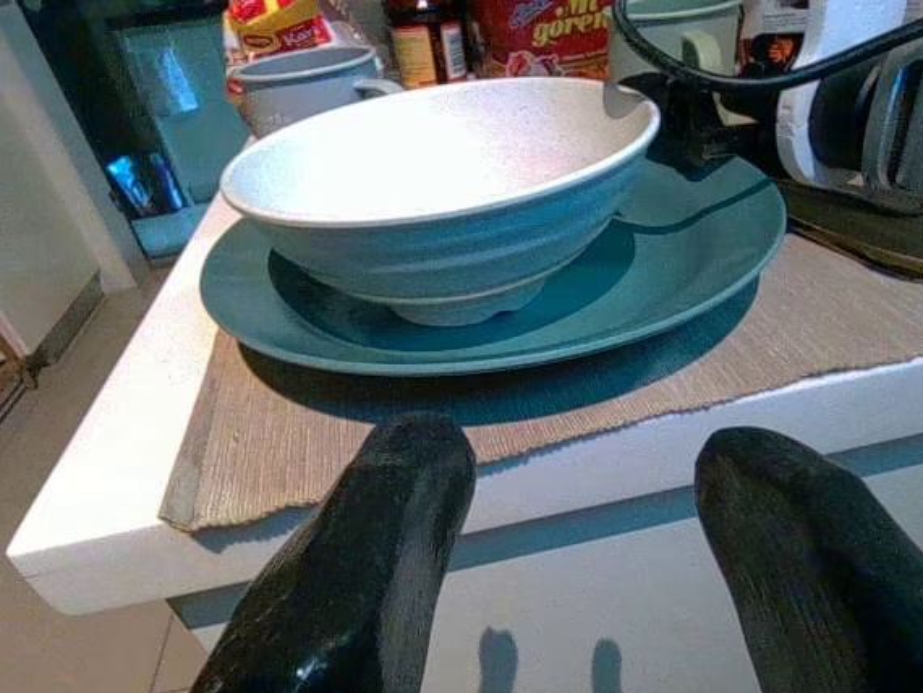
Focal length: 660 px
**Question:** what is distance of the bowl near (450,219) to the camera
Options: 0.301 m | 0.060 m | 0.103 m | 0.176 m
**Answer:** 0.176 m

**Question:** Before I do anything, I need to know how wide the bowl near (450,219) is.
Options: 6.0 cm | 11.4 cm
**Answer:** 11.4 cm

